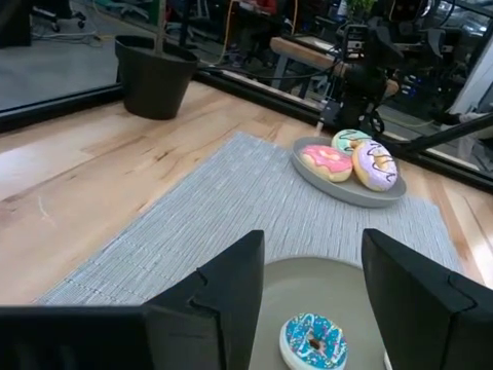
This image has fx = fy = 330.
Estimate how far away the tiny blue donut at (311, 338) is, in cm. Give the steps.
True span: about 4.9 cm
Opposite edges: (279, 341), (345, 341)
Span in the image = 345 - 279 = 66 px
Distance from the camera = focal length * true span / span in the image = 330 * 4.9 / 66 = 24.5 cm
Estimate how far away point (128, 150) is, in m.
0.418
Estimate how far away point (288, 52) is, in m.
2.071
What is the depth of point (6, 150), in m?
0.345
